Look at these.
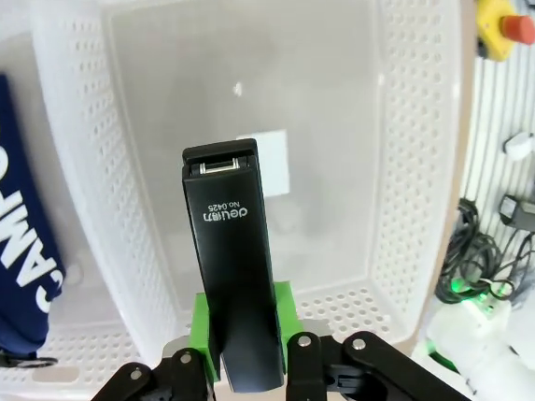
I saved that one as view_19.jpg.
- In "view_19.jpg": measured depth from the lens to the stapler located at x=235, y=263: 0.124 m.
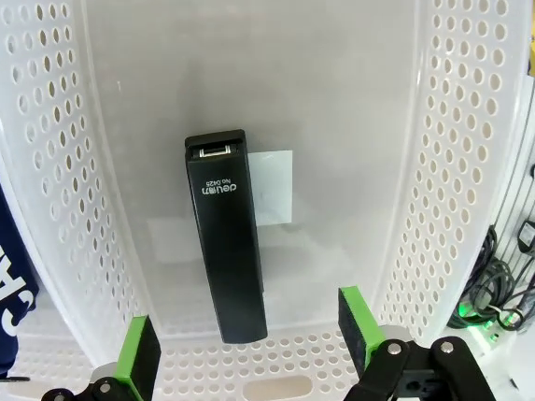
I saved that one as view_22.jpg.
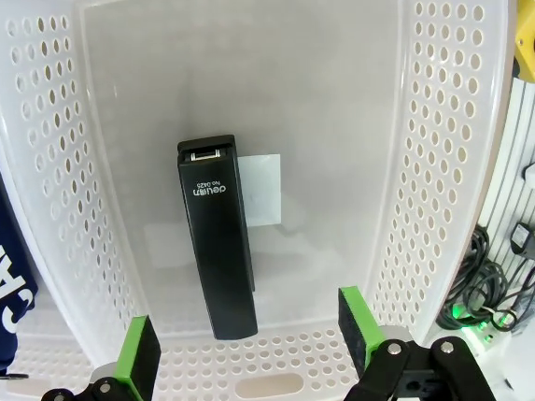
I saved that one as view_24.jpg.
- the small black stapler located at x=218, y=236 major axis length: 0.120 m.
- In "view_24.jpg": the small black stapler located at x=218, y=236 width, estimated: 0.029 m.
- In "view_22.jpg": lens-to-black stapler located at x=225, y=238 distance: 0.166 m.
